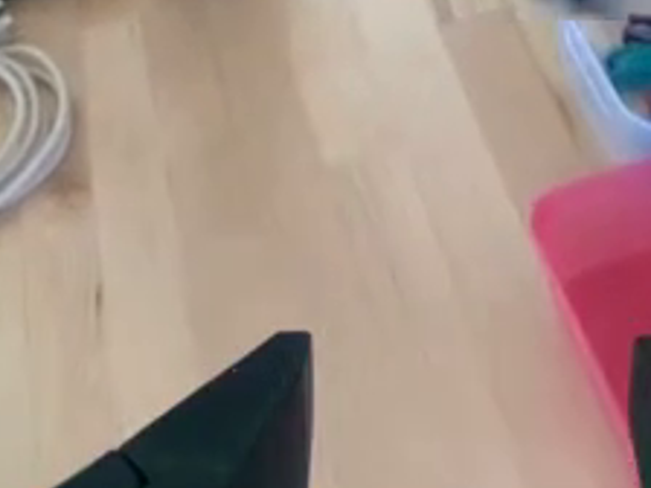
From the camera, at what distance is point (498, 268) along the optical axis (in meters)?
0.497

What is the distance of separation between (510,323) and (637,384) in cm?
38.2

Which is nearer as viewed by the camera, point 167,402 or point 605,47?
point 167,402

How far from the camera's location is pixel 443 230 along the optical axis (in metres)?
0.518

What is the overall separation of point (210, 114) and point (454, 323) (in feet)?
0.724

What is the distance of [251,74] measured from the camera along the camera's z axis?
2.017ft

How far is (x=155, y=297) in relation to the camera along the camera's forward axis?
0.538 metres

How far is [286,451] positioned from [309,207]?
0.460 metres

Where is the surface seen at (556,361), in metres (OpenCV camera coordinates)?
(0.115, 0.058, 0.462)

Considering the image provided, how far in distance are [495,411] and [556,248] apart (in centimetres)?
8.5

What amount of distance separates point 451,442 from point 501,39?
0.862ft

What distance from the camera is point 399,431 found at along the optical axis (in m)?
0.462

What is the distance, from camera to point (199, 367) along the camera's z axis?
0.507 meters

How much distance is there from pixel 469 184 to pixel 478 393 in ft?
0.415

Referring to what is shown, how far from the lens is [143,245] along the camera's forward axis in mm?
560

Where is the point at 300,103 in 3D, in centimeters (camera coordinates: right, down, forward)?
(-1.5, -8.9, 59.1)

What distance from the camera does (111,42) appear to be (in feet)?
2.170

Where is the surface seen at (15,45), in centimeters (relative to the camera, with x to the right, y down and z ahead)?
(-21.9, -14.2, 68.2)

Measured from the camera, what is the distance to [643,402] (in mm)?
101
